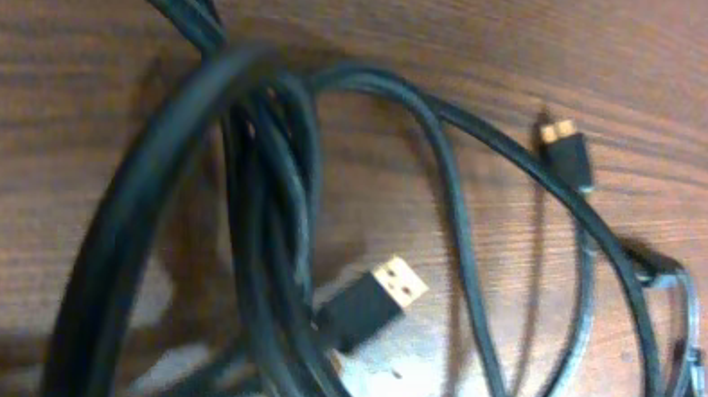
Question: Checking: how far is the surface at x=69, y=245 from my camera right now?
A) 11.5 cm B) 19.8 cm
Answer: A)

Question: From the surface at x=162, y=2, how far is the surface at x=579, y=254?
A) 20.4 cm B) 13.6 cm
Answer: A)

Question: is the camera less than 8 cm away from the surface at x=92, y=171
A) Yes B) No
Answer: B)

